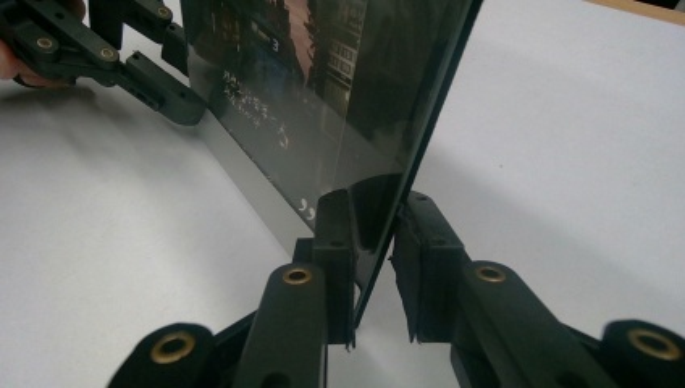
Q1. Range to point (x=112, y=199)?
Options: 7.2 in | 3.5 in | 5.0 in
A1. 7.2 in

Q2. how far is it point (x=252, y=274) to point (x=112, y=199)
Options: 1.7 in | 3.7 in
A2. 3.7 in

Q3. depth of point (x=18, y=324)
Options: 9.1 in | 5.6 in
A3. 5.6 in

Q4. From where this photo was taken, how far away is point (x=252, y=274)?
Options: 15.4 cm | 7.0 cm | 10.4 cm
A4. 15.4 cm

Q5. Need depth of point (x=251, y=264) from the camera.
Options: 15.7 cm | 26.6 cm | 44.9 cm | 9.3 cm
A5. 15.7 cm

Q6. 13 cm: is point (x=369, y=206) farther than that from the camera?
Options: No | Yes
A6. No

